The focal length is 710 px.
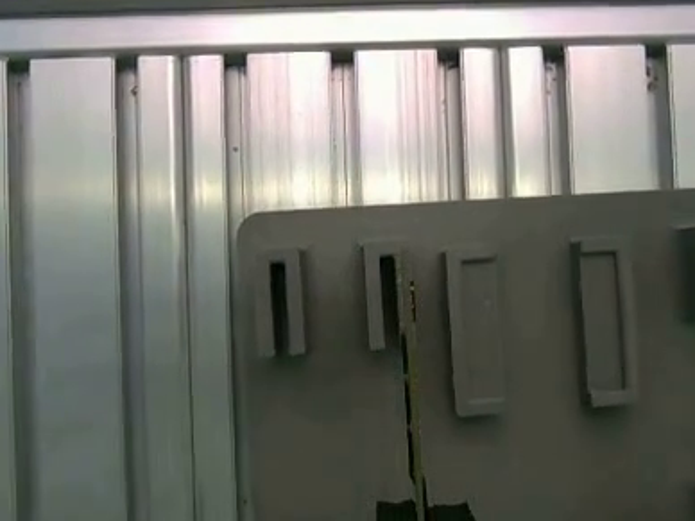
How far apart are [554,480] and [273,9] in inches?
7.99

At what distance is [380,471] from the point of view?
0.25 meters

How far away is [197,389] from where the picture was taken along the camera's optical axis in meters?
0.26

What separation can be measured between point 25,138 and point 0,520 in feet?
0.46

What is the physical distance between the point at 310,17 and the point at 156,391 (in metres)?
0.15

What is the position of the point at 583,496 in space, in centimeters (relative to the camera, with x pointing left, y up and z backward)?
(-8.4, -8.5, -25.0)

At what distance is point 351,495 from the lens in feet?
0.82

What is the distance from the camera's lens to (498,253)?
252 millimetres

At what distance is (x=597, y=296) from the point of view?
0.24 metres

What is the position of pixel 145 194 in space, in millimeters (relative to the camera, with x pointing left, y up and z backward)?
(74, 24, -263)

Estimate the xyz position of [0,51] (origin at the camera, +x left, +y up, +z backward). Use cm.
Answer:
(12.6, 7.7, -26.3)

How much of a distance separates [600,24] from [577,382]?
0.13m

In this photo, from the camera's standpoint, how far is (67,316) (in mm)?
261

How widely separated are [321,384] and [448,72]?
0.413ft

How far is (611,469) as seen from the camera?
25.0 centimetres

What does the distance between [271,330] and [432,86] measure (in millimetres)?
109

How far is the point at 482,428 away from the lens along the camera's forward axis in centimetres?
25.0

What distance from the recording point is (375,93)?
264 millimetres
